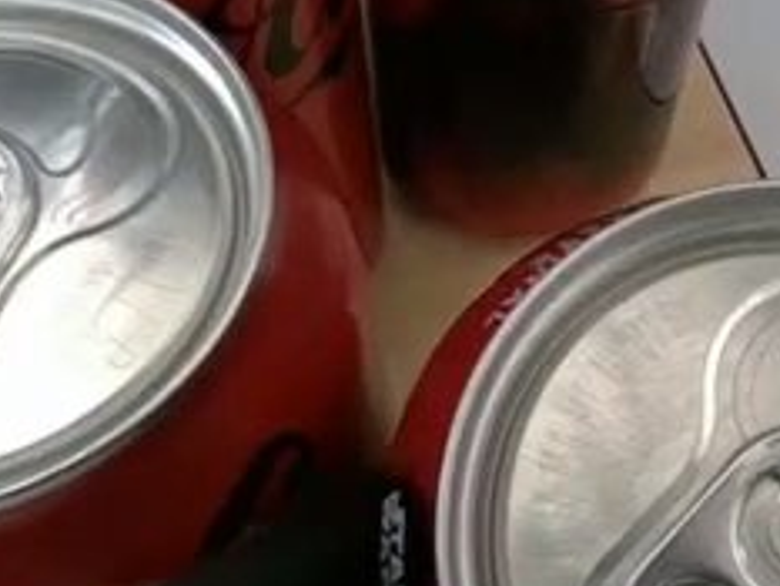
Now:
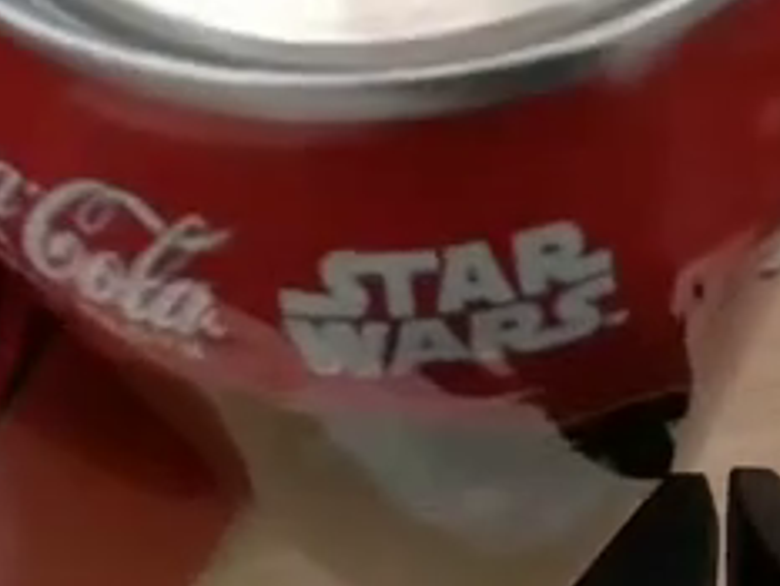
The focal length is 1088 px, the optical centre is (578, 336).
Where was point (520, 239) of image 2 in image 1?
moved
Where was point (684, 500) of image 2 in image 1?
on the gripper
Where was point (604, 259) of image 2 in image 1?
moved
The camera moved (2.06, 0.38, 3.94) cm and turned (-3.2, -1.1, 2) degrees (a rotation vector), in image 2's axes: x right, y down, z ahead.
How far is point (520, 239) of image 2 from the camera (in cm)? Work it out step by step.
Same point in image 1: it moved, so can't triangulate
Depth by eye ≈ 7.4 cm
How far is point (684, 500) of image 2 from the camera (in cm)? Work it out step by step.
Same point in image 1: it moves with the camera, so can't triangulate
Depth by eye ≈ 9.6 cm
